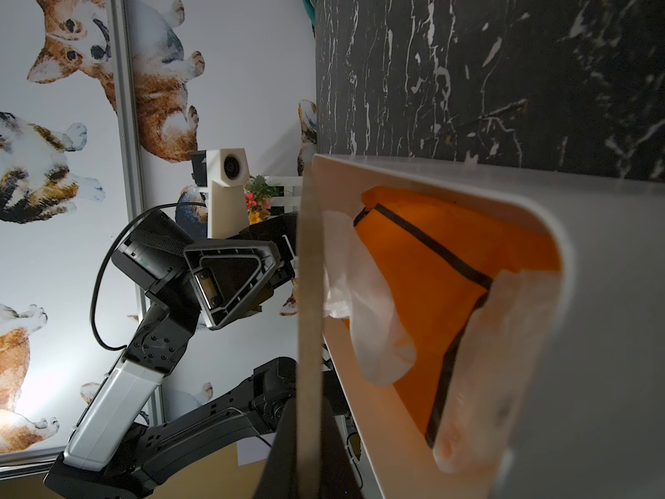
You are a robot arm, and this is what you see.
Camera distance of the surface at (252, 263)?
0.224m
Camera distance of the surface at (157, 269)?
0.285m
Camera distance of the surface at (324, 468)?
0.066m
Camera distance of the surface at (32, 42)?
0.528m
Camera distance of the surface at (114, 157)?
0.587m
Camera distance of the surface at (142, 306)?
0.628m
